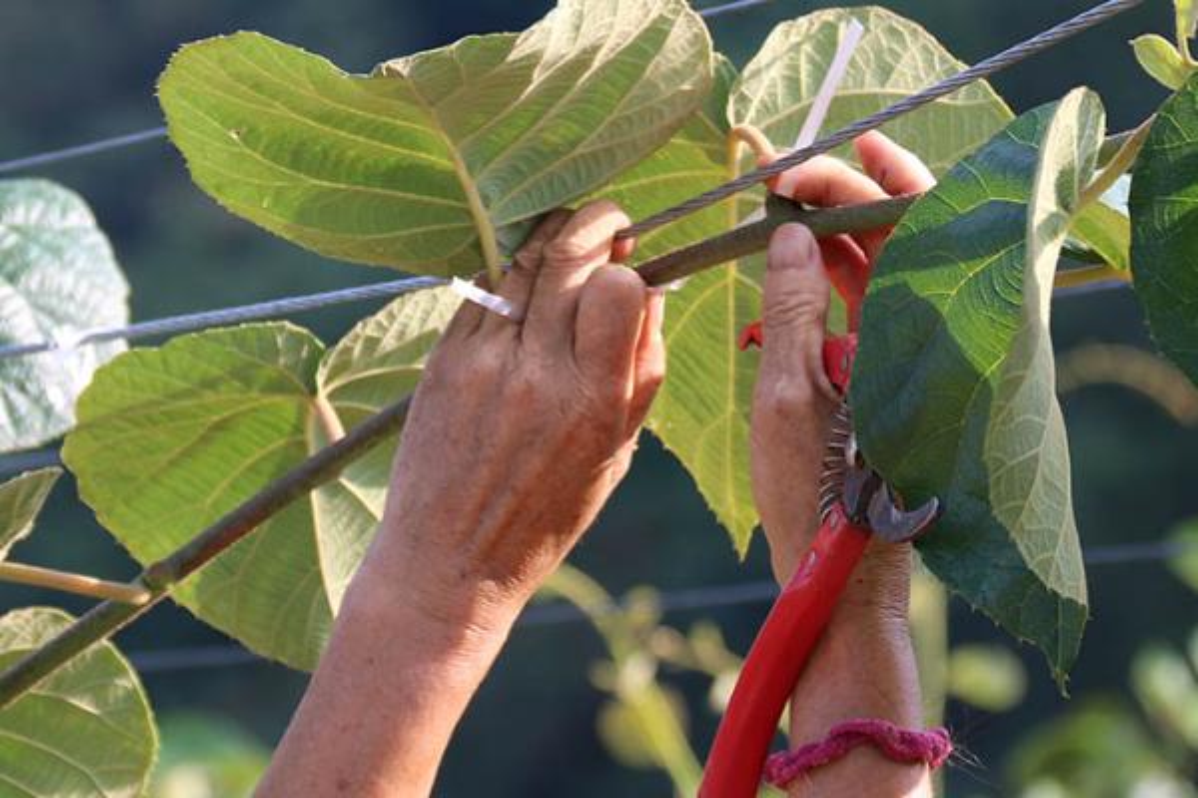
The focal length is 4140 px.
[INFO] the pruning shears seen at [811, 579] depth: 1.53 meters
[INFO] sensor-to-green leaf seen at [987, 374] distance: 1.37 meters
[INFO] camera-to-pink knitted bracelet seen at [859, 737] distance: 1.53 meters
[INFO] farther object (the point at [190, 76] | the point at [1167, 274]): the point at [190, 76]
